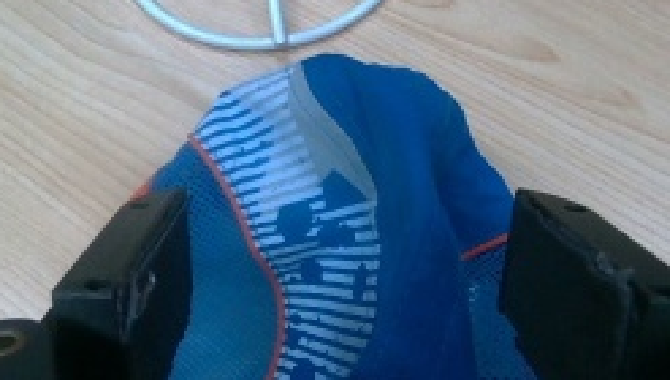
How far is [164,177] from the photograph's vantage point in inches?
7.08

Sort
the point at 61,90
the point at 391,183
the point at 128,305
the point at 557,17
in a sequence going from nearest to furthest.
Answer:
the point at 128,305 < the point at 391,183 < the point at 61,90 < the point at 557,17

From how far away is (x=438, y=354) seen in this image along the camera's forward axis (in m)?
0.110

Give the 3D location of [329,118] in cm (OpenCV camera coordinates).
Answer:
(-0.2, -1.9, 15.9)

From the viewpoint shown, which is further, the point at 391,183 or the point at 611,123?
the point at 611,123

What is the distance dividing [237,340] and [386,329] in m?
0.085

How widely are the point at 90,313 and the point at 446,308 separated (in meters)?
0.068

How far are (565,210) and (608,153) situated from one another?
0.170 m

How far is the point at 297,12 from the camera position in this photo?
26.0 centimetres

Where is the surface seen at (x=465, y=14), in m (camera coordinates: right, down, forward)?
(0.056, -0.076, 0.264)

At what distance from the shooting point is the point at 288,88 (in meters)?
0.166

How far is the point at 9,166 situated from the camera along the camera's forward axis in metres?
0.229

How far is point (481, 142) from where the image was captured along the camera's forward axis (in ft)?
0.798

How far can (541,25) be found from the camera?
0.865 feet

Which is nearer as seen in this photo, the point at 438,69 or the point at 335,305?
the point at 335,305

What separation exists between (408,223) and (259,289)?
74 mm

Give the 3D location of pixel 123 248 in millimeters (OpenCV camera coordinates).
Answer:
(-29, 8, 78)

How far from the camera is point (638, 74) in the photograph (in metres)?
0.257

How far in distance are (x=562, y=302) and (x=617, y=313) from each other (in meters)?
0.012

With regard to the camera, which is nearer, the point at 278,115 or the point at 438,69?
the point at 278,115

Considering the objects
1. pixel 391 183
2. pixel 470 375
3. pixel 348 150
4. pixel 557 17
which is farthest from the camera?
pixel 557 17

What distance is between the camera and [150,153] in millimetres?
235

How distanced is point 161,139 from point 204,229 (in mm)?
74
